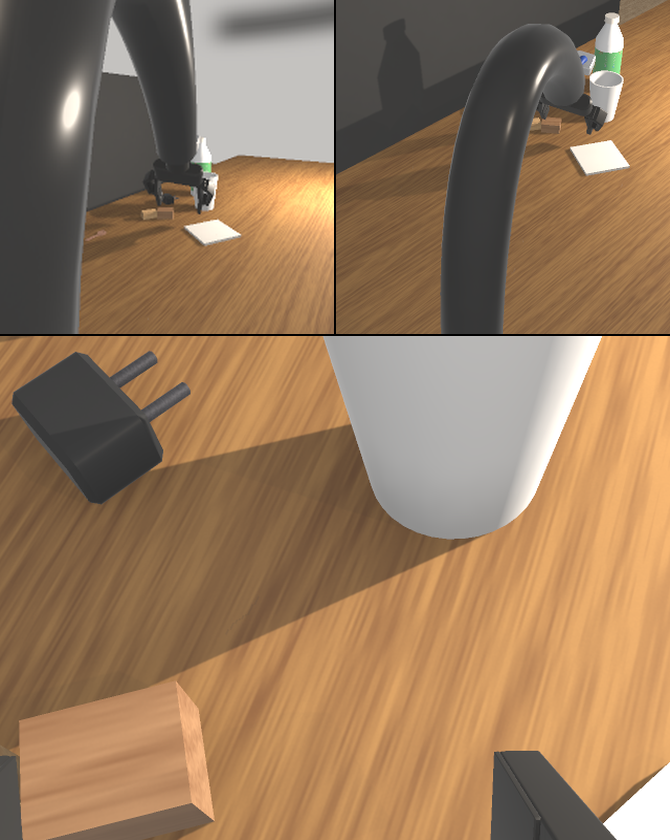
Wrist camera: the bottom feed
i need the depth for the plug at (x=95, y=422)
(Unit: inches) 8.6 in.
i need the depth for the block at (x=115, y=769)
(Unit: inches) 6.7 in.
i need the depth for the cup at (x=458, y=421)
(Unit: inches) 6.2 in.
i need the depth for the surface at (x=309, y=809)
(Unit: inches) 7.1 in.
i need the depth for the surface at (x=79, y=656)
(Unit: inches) 8.2 in.
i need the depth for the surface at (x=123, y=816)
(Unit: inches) 6.5 in.
